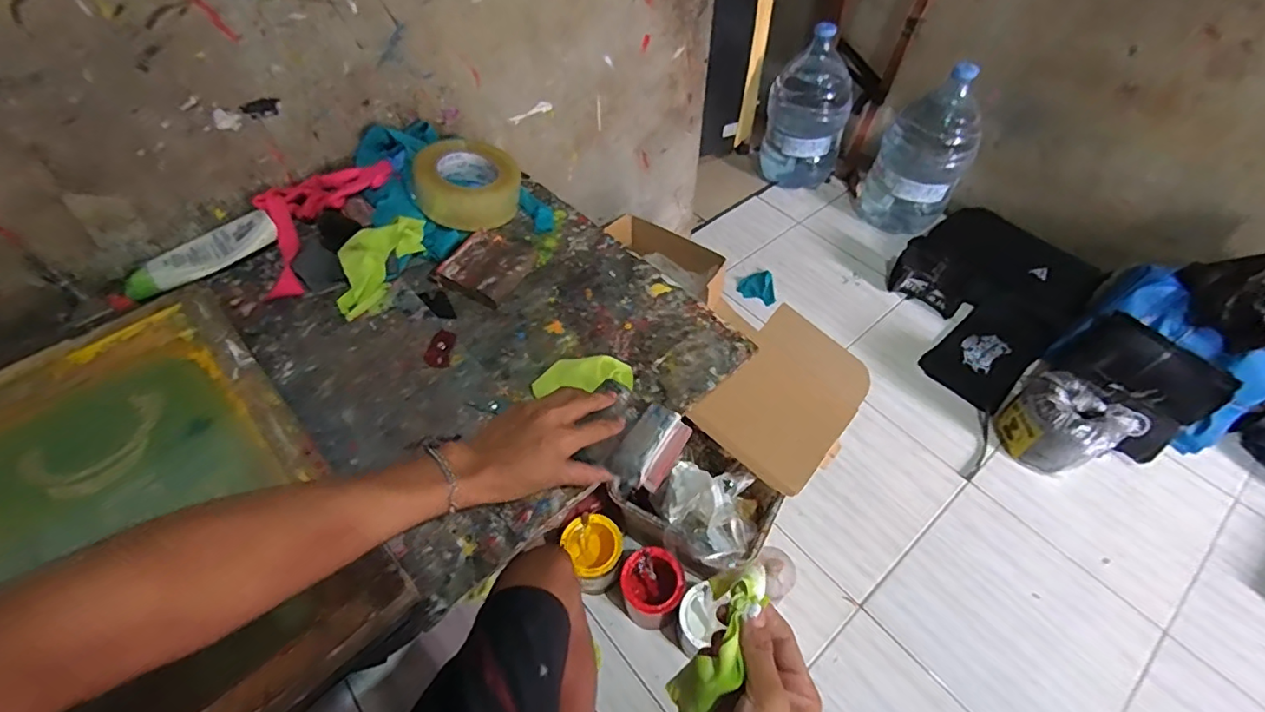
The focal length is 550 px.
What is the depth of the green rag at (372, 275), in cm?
66.3
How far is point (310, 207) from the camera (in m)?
0.682
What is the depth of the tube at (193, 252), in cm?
67.7
